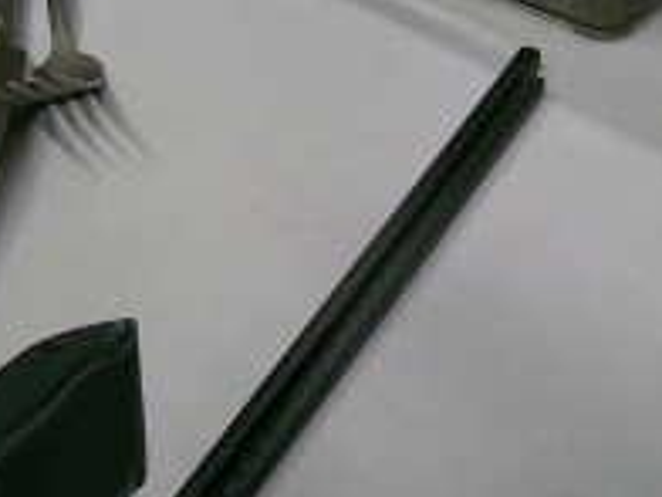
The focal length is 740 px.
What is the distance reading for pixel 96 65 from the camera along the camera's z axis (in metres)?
0.240

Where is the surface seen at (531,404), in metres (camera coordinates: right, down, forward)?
(0.039, 0.030, 0.137)

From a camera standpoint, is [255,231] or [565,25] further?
[565,25]

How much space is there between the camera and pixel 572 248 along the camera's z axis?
16.2 centimetres

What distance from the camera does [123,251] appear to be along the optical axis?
0.605ft

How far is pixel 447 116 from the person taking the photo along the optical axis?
200 mm

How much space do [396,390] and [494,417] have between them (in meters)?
0.020

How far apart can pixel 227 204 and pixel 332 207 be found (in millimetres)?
27

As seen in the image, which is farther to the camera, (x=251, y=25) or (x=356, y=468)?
(x=251, y=25)

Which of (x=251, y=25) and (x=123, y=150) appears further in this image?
(x=251, y=25)

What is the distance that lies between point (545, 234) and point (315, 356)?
0.060m

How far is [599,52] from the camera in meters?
0.210

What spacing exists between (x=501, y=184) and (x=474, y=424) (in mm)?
67

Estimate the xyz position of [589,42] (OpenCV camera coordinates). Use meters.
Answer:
(0.077, -0.061, 0.215)

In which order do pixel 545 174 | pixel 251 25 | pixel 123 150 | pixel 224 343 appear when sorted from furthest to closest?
pixel 251 25, pixel 123 150, pixel 545 174, pixel 224 343

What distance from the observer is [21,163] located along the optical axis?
21.5 cm

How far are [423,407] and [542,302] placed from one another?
3.6 cm

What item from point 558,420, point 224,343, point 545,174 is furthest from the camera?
point 545,174

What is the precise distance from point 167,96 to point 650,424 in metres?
0.164

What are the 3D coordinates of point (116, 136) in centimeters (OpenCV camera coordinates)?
(-6.0, -3.1, 21.7)

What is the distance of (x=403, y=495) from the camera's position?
129mm

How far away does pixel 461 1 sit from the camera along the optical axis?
0.782 feet

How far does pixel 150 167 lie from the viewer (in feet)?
0.674
